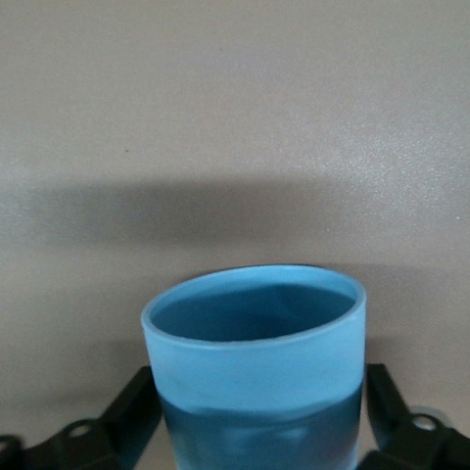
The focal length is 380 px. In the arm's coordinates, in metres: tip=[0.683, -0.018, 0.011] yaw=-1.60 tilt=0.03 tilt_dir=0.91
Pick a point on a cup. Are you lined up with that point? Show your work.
Cup: pixel (258, 367)
Where the gripper would land: (264, 374)
Error right in the picture ≈ 0.002 m
Error up in the picture ≈ 0.027 m
Picture right, in the arm's axes = (cos(yaw), sin(yaw)) = (cos(-1.60), sin(-1.60)) = (-0.029, -1.000)
Picture up, in the arm's axes = (-sin(yaw), cos(yaw)) = (1.000, -0.029)
Move = error right × picture right + error up × picture up = 0.002 × (-0.029, -1.000) + 0.027 × (1.000, -0.029) = (0.027, -0.003) m
Target = tip + move = (0.683, -0.018) + (0.027, -0.003) = (0.710, -0.021) m
Distance to move = √(0.027² + (-0.003)²) = 0.027 m
Lined up (within 0.02 m)? 0.027 ≥ 0.02, so no
